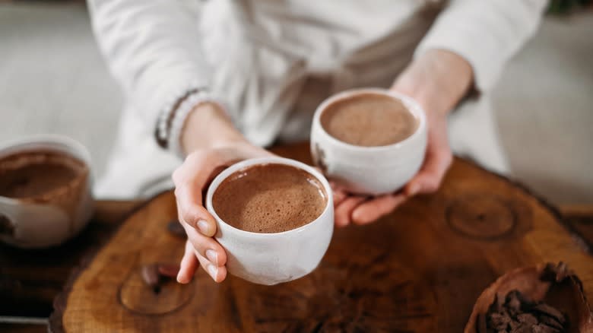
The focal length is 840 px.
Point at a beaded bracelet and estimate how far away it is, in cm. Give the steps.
Location: (179, 119)
Opposite edges: (160, 145), (202, 89)
Size in pixels = sqrt((202 - 160)^2 + (145 - 89)^2) = 70 px
Actual size ≈ 6.6 cm
Depth = focal length * actual size / size in pixels = 840 * 6.6 / 70 = 79.2 cm
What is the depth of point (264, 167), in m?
0.670
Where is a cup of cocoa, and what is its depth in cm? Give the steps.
Location: (271, 218)
Opposite edges: (244, 160), (300, 276)
Size in pixels = sqrt((300 - 244)^2 + (276 - 160)^2) = 129 px
Actual size ≈ 9.6 cm
Depth = focal length * actual size / size in pixels = 840 * 9.6 / 129 = 62.5 cm
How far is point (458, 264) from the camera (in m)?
0.726
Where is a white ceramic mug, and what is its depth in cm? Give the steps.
Location: (274, 245)
Opposite edges: (217, 230), (328, 242)
Size in pixels = sqrt((328 - 217)^2 + (242 - 230)^2) = 112 px
Actual size ≈ 8.1 cm
Depth = focal length * actual size / size in pixels = 840 * 8.1 / 112 = 60.8 cm
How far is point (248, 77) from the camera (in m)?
0.888
